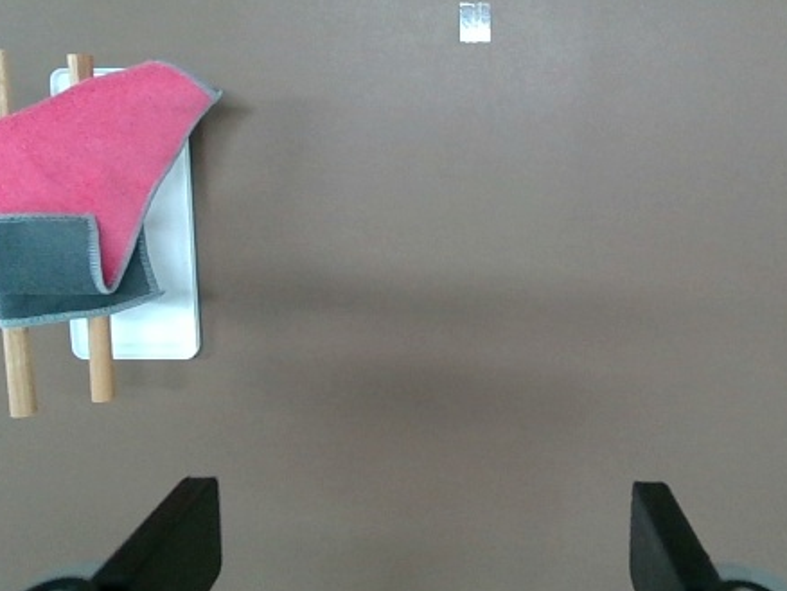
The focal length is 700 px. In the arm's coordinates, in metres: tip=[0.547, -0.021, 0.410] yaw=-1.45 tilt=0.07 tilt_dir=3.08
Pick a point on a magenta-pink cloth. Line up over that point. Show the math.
Magenta-pink cloth: at (94, 149)
Going straight down, the gripper lands at: (467, 224)
Offset right in the picture ≈ -0.245 m
Offset up in the picture ≈ 0.071 m
Picture right, in the arm's axes = (cos(yaw), sin(yaw)) = (cos(-1.45), sin(-1.45)) = (0.121, -0.993)
Picture up, in the arm's axes = (-sin(yaw), cos(yaw)) = (0.993, 0.121)
Move = offset right × picture right + offset up × picture up = -0.245 × (0.121, -0.993) + 0.071 × (0.993, 0.121) = (0.041, 0.252) m
New position = tip + move = (0.547, -0.021) + (0.041, 0.252) = (0.588, 0.231) m
Distance to move = √(0.041² + 0.252²) = 0.255 m
Already lined up (within 0.02 m)? 0.255 ≥ 0.02, so no
